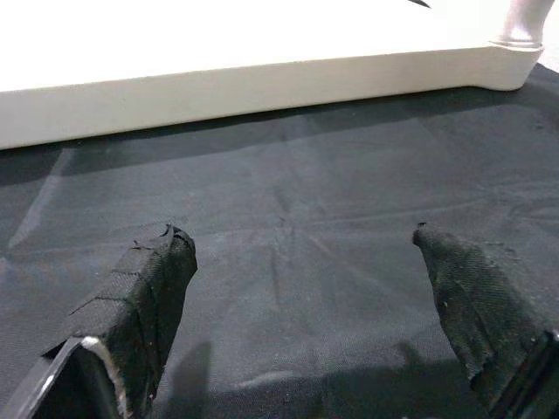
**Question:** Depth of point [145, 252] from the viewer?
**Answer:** Roughly 3.2 inches.

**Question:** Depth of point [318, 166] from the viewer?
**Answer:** Roughly 9.3 inches.

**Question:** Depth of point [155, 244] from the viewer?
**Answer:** Roughly 3.3 inches.

